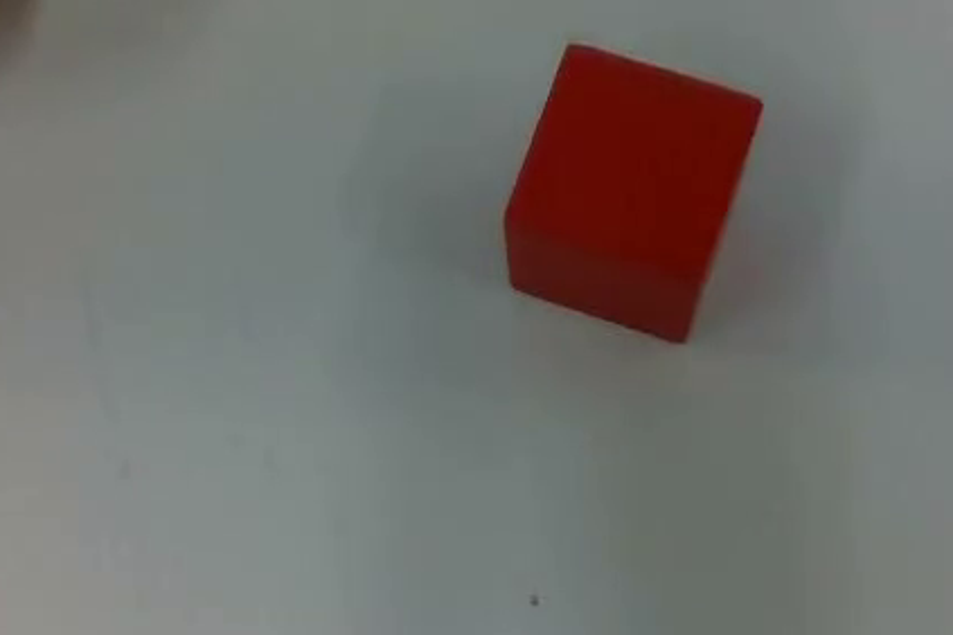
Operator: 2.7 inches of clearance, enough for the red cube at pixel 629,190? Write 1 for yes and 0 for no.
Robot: 1
